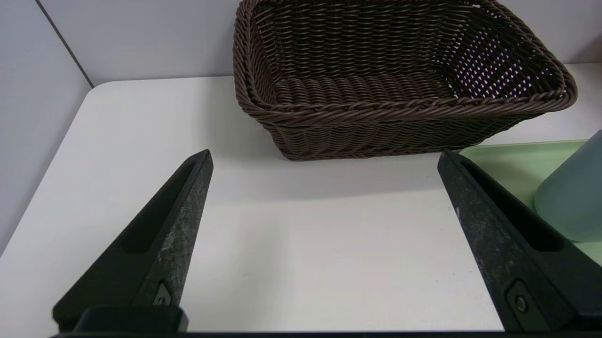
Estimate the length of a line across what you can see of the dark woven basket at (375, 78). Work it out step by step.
Physical size ≈ 28.9 cm
Edges: (235, 79), (573, 79)
Size in pixels = 573 - 235 = 338 px
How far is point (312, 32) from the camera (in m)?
0.360
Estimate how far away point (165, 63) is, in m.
0.395
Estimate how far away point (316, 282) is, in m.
0.251
